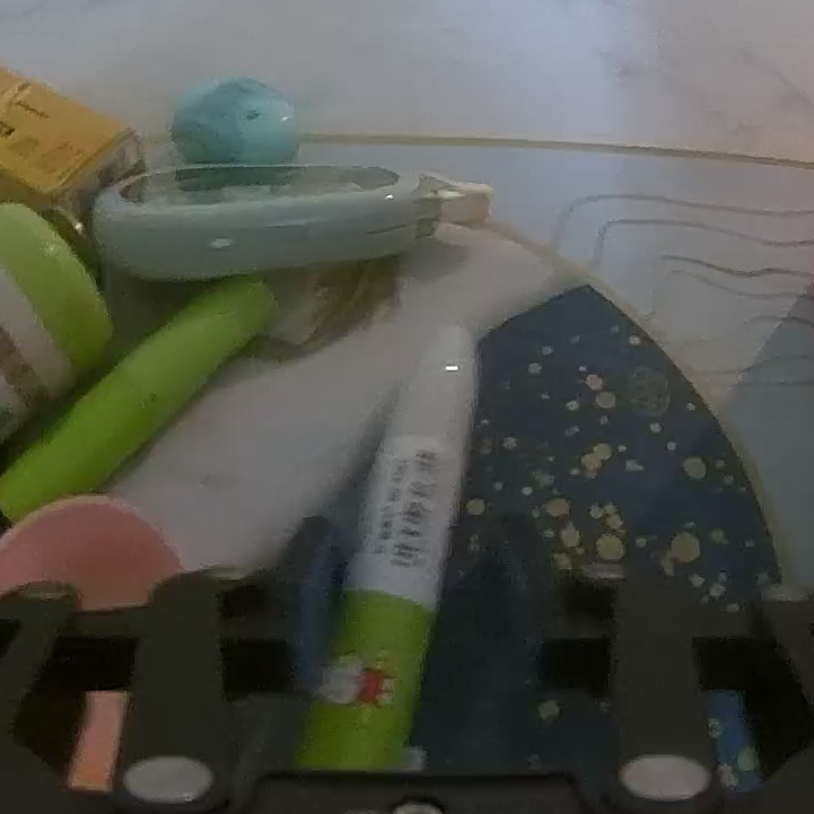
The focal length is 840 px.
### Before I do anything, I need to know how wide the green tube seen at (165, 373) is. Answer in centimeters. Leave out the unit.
1.8

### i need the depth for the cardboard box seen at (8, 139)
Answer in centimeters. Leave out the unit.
21.3

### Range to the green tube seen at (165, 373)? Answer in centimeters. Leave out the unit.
18.8

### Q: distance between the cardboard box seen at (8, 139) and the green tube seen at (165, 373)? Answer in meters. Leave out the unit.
0.090

